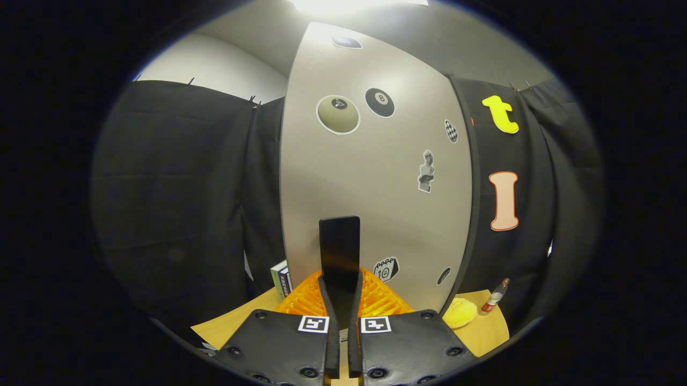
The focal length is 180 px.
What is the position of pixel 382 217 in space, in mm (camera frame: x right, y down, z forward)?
(34, 21, 174)

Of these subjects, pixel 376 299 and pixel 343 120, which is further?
pixel 343 120

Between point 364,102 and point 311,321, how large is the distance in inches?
8.29

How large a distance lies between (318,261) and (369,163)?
0.370 ft

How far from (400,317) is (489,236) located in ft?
2.55

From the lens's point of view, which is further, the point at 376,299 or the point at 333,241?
the point at 333,241

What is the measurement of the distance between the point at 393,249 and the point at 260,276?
0.94m

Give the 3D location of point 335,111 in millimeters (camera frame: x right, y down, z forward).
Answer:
(-12, -94, 144)

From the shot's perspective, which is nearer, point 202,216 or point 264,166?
point 202,216

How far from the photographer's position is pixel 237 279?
71.8 centimetres

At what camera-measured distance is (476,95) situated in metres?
0.57

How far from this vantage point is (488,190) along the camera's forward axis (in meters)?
0.58

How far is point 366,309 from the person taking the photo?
8.4 centimetres

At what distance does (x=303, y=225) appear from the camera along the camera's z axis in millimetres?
135

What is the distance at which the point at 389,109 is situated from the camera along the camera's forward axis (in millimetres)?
173

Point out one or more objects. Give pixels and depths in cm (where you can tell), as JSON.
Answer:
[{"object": "slab", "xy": [340, 241], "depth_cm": 13.3}, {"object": "calendar page", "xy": [385, 267], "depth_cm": 18.3}, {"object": "black cloth wall", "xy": [176, 187]}, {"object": "grey cabinet door", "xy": [370, 204], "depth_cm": 16.6}, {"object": "eight-ball", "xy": [380, 102], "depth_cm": 16.8}, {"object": "stone bust", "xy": [425, 171], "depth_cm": 20.2}]

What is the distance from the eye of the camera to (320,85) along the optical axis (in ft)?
0.44

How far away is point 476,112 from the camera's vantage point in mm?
592
